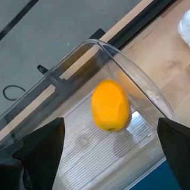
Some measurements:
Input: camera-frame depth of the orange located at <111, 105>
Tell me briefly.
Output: About 22.8 cm.
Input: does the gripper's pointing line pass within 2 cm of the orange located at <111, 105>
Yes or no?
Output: No.
